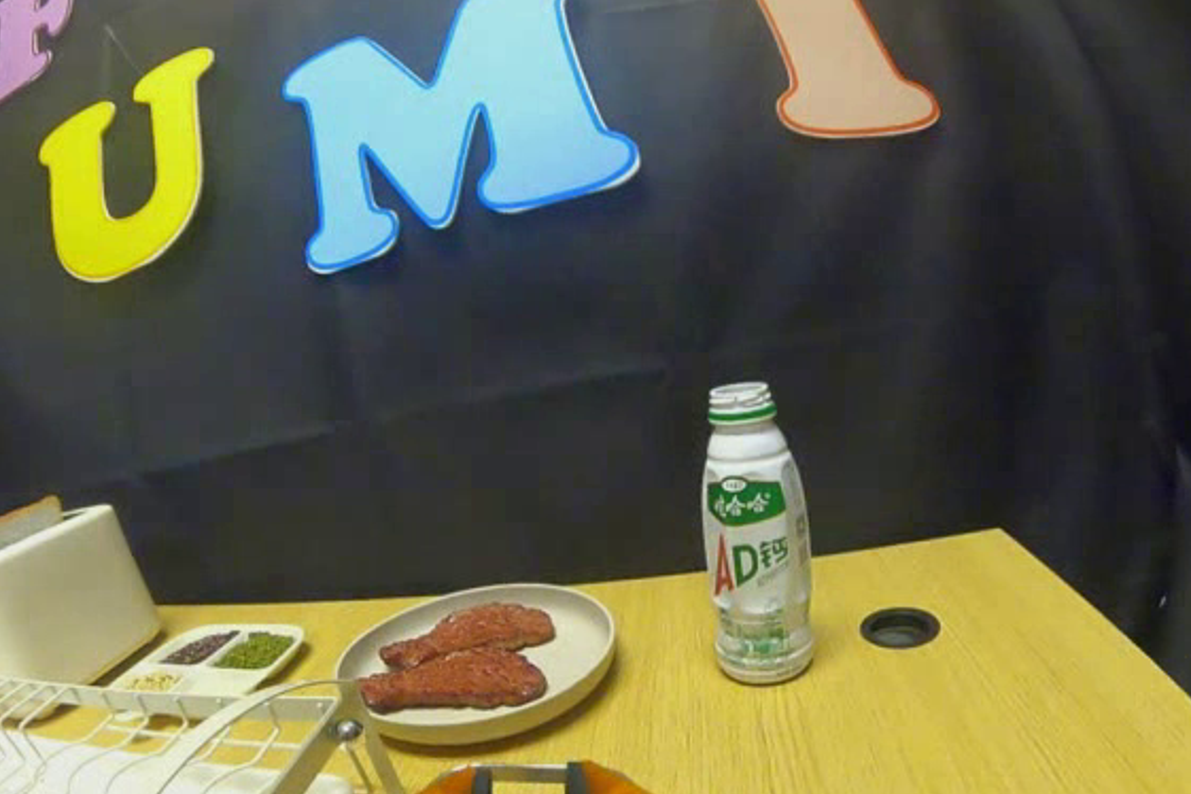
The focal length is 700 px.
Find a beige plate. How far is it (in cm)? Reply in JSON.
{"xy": [578, 625], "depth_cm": 49.7}
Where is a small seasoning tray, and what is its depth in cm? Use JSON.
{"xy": [221, 652], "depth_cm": 55.2}
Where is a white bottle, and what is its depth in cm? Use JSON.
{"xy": [756, 536], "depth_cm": 35.3}
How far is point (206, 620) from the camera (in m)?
0.692
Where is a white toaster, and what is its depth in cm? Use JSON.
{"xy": [41, 589], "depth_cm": 49.5}
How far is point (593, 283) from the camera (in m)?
0.547
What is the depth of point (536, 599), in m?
0.540
